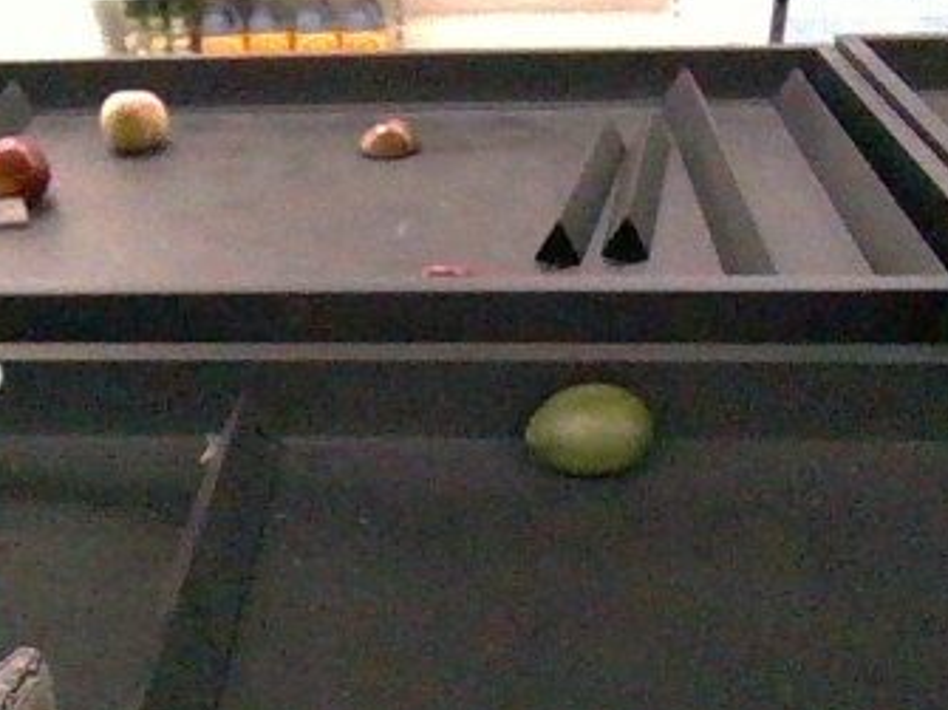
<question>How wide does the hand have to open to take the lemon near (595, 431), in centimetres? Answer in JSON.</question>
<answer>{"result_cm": 9.0}</answer>
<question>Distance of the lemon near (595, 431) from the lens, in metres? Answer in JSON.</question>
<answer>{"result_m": 0.810}</answer>
